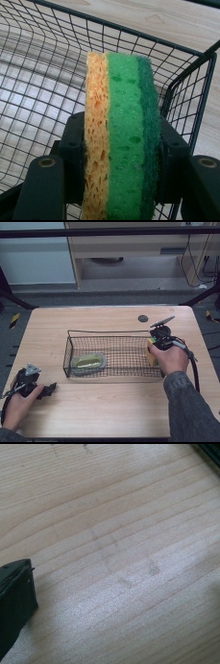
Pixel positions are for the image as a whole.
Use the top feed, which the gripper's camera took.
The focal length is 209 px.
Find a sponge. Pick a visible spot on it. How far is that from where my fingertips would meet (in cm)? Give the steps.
Where the fingertips would meet: at (113, 131), depth ≈ 11.2 cm
Sponge: at (122, 144), depth ≈ 7.4 cm
Ahead = object depth - fingertip depth = 7.4 - 11.2 = -3.8 cm
Right of the fingertips ≈ 0.0 cm
Down from the fingertips ≈ 0.2 cm
Straight-line distance = √(ahead² + right² + down²) = √((-3.8)² + 0.0² + 0.2²) = 3.8 cm
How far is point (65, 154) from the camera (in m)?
0.08
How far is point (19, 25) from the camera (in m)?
0.21
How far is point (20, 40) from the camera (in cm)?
21.6
